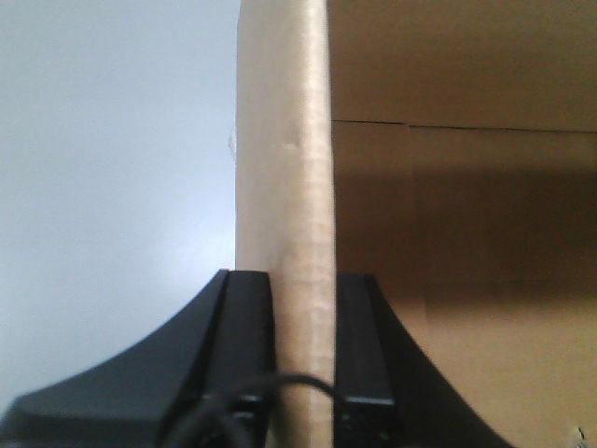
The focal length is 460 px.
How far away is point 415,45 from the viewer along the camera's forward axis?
256 mm

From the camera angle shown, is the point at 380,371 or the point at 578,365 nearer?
the point at 380,371

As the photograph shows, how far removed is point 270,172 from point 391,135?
0.272m

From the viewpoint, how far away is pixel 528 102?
1.090 ft

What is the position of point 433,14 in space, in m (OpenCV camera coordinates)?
(0.076, -0.099, 0.239)

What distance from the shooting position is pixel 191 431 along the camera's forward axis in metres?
0.063

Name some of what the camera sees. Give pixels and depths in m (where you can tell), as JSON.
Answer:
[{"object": "dark cable", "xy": [281, 381]}, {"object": "box", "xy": [447, 187], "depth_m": 0.361}]

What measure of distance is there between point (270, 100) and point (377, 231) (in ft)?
0.791

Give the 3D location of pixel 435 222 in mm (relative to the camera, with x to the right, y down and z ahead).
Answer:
(115, 15, 355)

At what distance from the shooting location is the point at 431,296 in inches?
13.31

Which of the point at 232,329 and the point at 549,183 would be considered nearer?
the point at 232,329

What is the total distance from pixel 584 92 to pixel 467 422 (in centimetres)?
34.8

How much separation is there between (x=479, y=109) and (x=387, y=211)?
9.9 centimetres

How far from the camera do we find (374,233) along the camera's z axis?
0.344 meters

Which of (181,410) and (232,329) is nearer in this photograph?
(181,410)

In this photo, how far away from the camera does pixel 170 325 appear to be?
3.30 inches

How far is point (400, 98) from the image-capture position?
318 millimetres

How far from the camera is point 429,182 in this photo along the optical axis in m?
0.364
